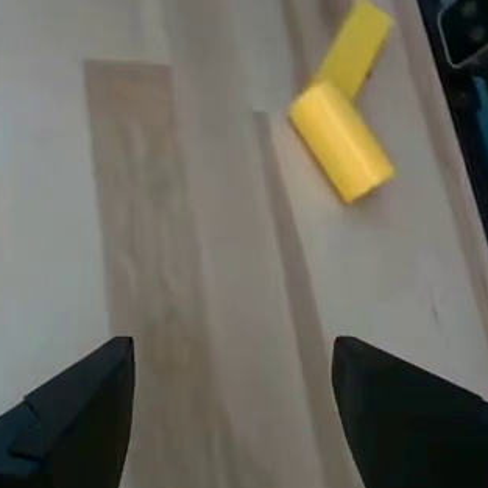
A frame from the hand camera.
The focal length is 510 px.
[request] how wide the yellow block at pixel column 335, row 133 is, in cm?
[reply] 2.8 cm.
[request] Give me the longest visible dimension of the yellow block at pixel column 335, row 133. Use cm.
[reply] 6.0 cm.
